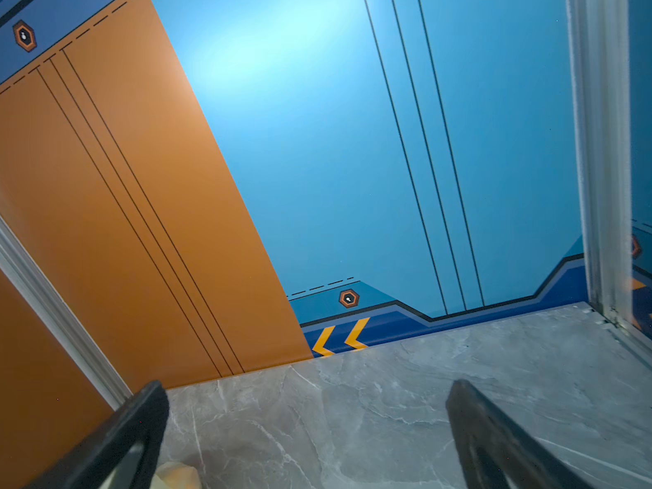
Distance between the spot at pixel (12,242) and the spot at pixel (635,272) please
Options: 2.780 m | 12.948 m | 6.000 m | 1.288 m
=> 1.288 m
Distance between the spot at pixel (278,107) and the spot at pixel (434,214) please
Options: 0.341 m | 0.170 m | 0.085 m | 0.042 m
=> 0.341 m
Distance between the spot at pixel (92,333) and the spot at pixel (193,194) please
Options: 1.794 m | 0.533 m | 3.292 m | 0.978 m
=> 0.533 m
Would you say the spot at pixel (92,333) is behind the spot at pixel (278,107), depth-wise, from the camera's view?
Options: No | Yes
=> Yes
